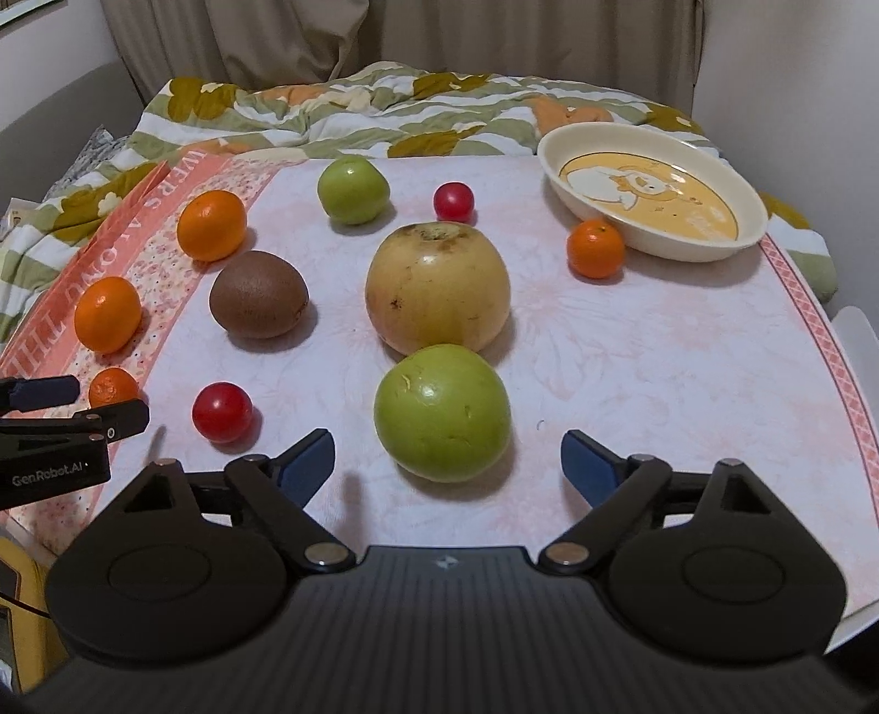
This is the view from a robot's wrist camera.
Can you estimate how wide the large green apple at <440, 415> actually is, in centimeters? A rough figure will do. 5 cm
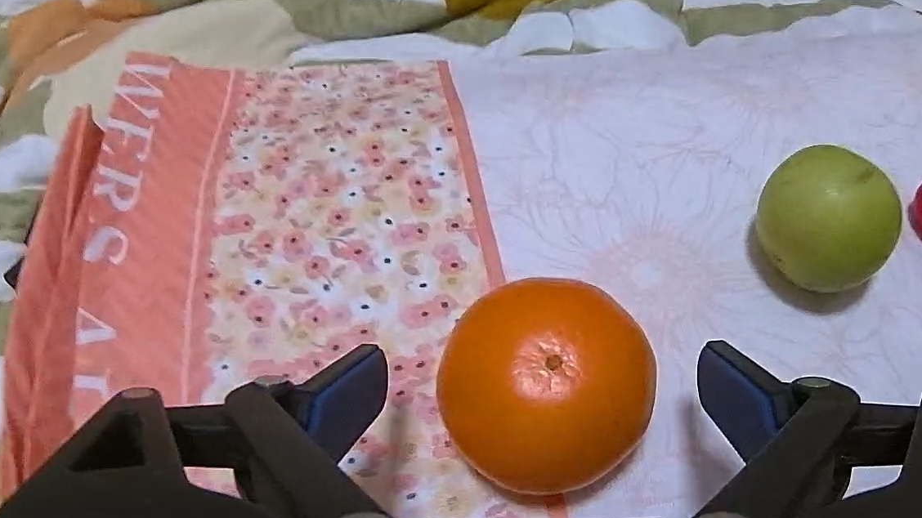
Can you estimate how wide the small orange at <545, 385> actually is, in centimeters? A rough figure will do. 6 cm
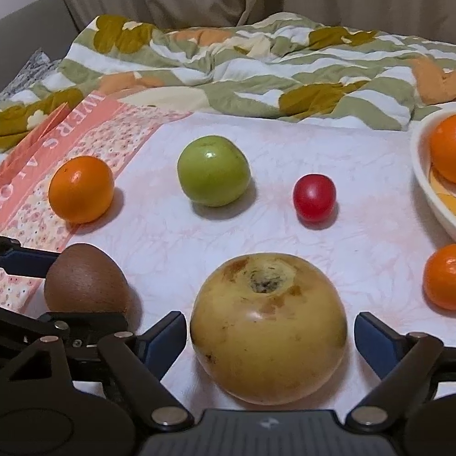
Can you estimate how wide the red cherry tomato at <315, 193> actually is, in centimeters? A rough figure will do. 3 cm
